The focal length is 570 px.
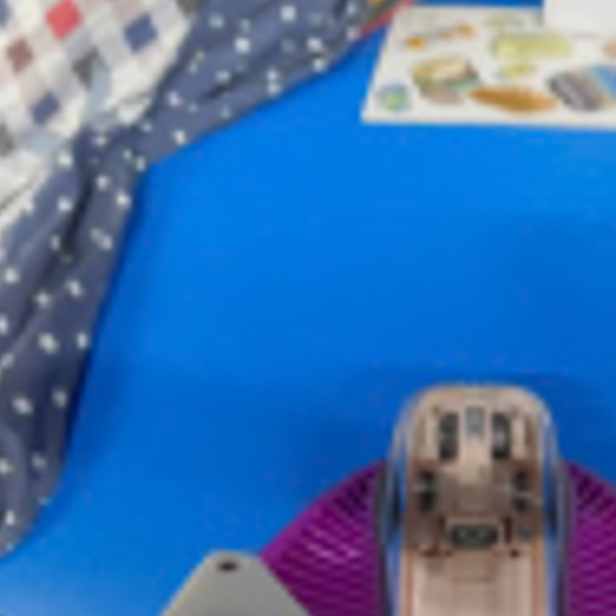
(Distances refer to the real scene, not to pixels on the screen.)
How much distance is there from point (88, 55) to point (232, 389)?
206 mm

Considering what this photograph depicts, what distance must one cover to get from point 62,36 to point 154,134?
0.313 feet

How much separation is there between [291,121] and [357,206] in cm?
9.6

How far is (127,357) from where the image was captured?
11.27 inches

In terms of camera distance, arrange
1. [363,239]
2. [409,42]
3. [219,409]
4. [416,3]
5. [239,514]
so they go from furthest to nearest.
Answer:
[416,3] > [409,42] > [363,239] > [219,409] > [239,514]

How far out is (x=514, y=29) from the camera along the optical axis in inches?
14.55

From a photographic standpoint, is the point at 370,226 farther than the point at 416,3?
No

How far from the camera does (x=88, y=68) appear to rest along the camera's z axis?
30.2 cm

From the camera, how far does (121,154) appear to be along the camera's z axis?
1.108 feet

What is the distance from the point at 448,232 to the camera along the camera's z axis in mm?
281

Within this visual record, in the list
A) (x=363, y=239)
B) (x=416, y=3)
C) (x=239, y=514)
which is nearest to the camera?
(x=239, y=514)

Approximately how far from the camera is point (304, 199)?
0.318 metres

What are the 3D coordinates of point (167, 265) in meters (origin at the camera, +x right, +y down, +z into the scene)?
(-0.080, -0.022, 0.315)

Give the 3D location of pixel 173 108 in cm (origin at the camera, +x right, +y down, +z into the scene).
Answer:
(-9.2, -12.3, 34.7)

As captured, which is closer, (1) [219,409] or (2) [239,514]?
(2) [239,514]

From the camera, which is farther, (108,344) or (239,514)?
(108,344)

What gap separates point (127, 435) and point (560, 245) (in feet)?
0.754

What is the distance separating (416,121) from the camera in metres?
0.334

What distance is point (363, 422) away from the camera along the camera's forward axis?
0.237m

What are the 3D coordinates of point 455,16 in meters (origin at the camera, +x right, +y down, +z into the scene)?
(0.105, -0.226, 0.394)

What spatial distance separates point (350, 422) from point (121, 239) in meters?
0.168

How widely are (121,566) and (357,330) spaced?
0.514 feet

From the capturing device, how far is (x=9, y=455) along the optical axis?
23.3cm
